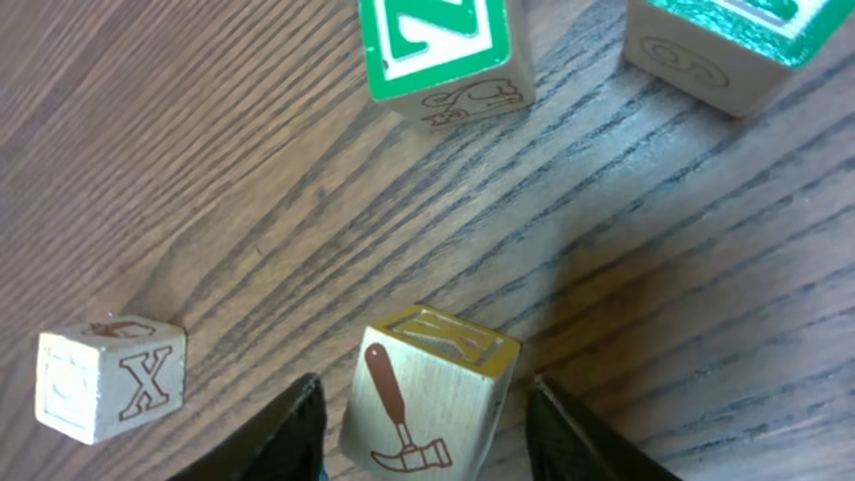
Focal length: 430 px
Gripper's leading side when heading for the white-faced block at column 111, row 361, camera view: right or left?
left

If a depth map placed the white-faced block at column 111, row 361 at the distance where the green-topped block at column 446, row 47 really is, would the mapped distance for the white-faced block at column 111, row 361 be too low or too high?
too low

Which way, rightward or leftward in the camera's view, must the green-topped block at column 446, row 47 be slid to knock into the white-faced block at column 111, row 361?
leftward

If a flash went off at the camera, which object would its light reach last, the green-topped block at column 446, row 47 or the white-faced block at column 111, row 361?
the white-faced block

